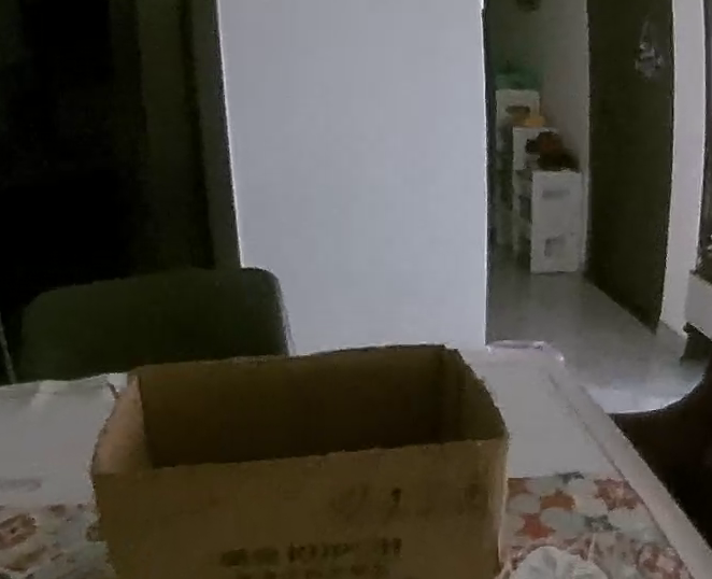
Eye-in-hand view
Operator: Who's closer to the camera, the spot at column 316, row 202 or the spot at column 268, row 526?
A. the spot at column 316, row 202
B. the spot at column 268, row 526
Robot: B. the spot at column 268, row 526
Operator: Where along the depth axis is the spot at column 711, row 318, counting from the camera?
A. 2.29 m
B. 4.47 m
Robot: A. 2.29 m
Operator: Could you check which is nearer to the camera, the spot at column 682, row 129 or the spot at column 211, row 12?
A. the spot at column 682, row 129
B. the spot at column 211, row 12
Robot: B. the spot at column 211, row 12
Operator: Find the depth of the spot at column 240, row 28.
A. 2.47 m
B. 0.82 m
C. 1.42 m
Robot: C. 1.42 m
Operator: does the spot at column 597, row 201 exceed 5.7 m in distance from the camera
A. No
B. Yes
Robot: A. No
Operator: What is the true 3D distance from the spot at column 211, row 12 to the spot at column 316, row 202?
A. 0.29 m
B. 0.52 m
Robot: B. 0.52 m
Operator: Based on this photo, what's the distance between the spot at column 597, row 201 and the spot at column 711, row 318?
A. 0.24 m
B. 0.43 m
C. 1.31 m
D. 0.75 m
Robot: C. 1.31 m
